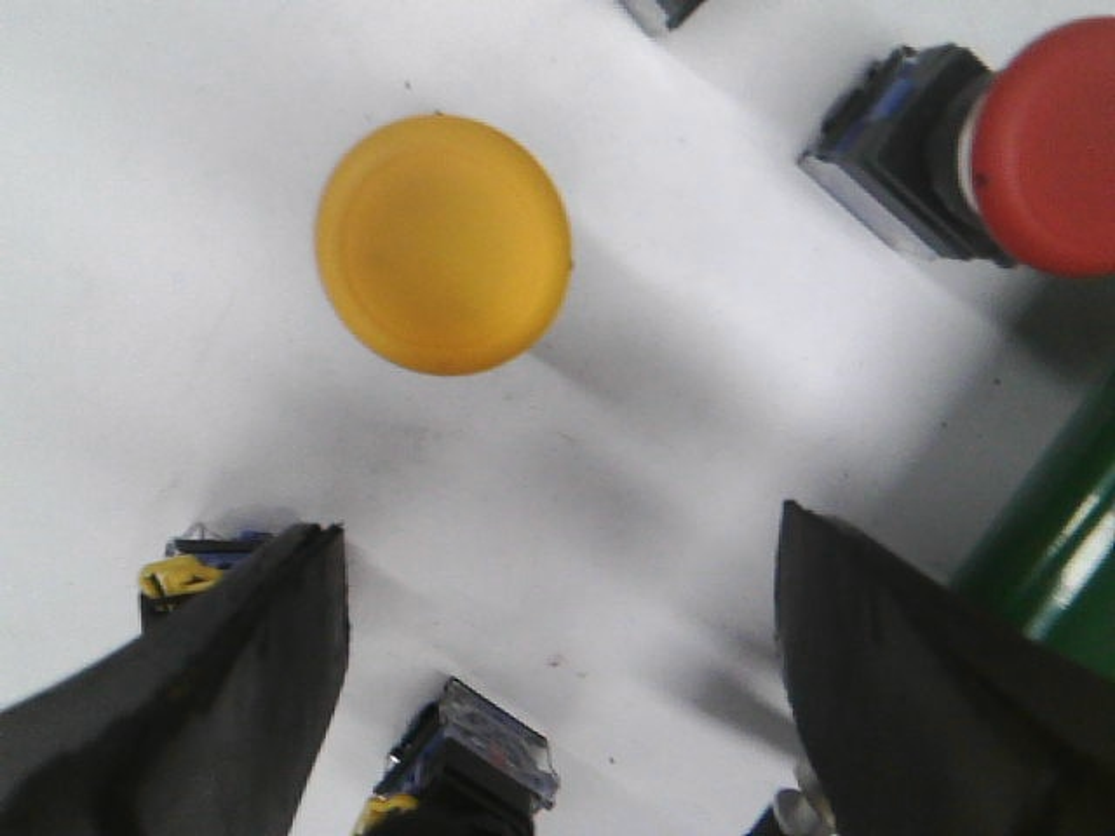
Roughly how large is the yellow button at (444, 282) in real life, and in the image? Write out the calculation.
Actual span ~ 3.8 cm
Edge pixels: (444, 115), (444, 373)
Span in the image = 373 - 115 = 258 px
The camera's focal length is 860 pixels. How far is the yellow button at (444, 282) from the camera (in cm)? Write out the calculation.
Distance = focal length * actual span / span in the image = 860 * 3.8 / 258 = 12.7 cm
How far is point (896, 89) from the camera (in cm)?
17.3
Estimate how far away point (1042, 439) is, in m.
0.22
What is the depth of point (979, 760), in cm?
6.9
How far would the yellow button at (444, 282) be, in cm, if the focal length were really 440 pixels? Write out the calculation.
Distance = focal length * actual span / span in the image = 440 * 3.8 / 258 = 6.5 cm
